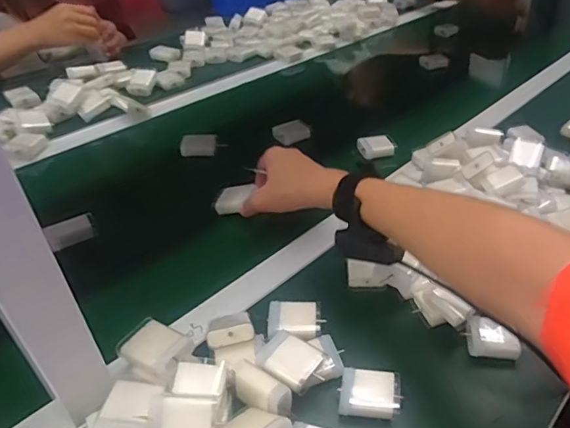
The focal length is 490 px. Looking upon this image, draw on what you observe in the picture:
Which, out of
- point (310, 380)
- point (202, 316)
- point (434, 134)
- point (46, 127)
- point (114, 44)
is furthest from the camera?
point (434, 134)

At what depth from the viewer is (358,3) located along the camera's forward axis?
4.297 feet

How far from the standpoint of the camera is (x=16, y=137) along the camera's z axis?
79.0 cm

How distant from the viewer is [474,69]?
6.552 feet

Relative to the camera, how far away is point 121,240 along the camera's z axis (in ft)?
3.892

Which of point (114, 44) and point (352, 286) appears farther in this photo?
point (114, 44)

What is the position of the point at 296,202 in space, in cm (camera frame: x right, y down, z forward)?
(1.4, -1.1, 53.1)

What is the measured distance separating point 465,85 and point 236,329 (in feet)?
6.042

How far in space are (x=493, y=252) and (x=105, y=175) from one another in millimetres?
1012

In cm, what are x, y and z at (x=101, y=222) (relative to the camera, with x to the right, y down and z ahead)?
(-40.7, 2.5, 117.1)

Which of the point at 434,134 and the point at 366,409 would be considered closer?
the point at 366,409

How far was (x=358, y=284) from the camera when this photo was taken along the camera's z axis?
52.1cm

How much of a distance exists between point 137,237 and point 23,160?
1.527ft

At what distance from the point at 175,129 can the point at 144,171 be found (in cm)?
13.6

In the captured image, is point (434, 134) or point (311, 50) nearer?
point (311, 50)

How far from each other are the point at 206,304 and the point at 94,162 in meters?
0.739

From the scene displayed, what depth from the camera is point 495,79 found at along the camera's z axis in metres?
2.004

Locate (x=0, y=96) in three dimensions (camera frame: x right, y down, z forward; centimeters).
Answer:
(-49.1, -19.9, 95.5)

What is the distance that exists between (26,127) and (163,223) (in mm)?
464

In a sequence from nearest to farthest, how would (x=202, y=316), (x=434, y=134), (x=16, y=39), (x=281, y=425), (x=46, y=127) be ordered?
(x=281, y=425), (x=202, y=316), (x=46, y=127), (x=16, y=39), (x=434, y=134)

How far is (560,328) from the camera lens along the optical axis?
27.8 cm

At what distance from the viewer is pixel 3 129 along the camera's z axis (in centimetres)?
82.7

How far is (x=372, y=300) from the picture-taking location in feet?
1.689
